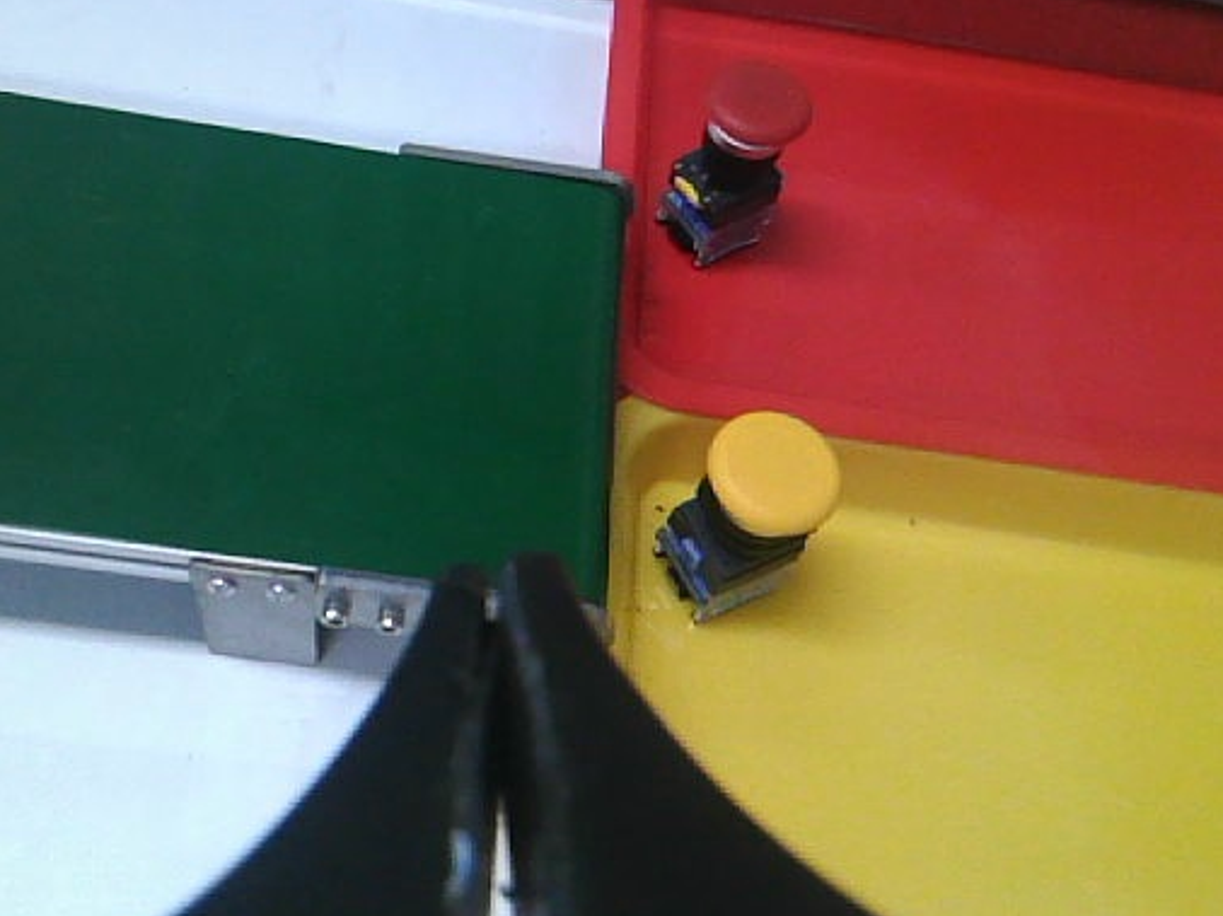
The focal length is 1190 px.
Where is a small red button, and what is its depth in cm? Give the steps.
Pixel: (757, 105)
Endpoints: (711, 106), (810, 106)
Size in the image = 810 − 711 = 99 px
Actual size ≈ 3.4 cm
Distance from the camera = focal length × actual size ÷ size in the image = 1190 × 3.4 ÷ 99 = 40.9 cm
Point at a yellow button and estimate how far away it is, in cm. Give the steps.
Pixel: (774, 477)
Endpoints: (709, 473), (839, 473)
Size in the image = 839 − 709 = 130 px
Actual size ≈ 3.6 cm
Distance from the camera = focal length × actual size ÷ size in the image = 1190 × 3.6 ÷ 130 = 33.0 cm
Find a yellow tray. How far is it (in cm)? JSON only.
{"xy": [994, 706], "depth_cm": 38.0}
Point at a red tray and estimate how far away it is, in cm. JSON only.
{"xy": [1011, 262], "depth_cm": 48.5}
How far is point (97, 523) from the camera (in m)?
0.31
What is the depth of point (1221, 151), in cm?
53.4
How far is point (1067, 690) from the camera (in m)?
0.39
